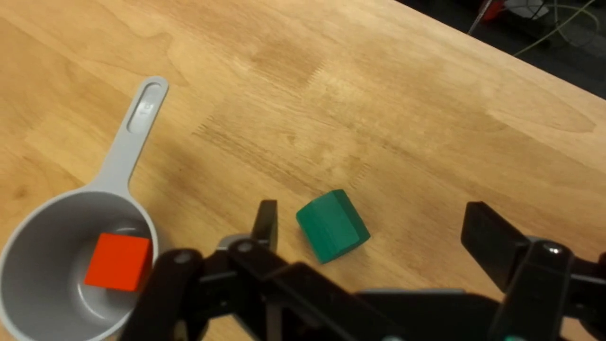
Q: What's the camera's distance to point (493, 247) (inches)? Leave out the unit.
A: 5.3
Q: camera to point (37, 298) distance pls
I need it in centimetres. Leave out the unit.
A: 20.3
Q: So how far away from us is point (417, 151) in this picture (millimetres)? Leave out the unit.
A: 281
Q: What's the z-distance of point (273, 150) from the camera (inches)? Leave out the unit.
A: 11.0
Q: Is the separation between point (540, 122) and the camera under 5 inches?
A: No.
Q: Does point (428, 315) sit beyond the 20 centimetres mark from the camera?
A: No.
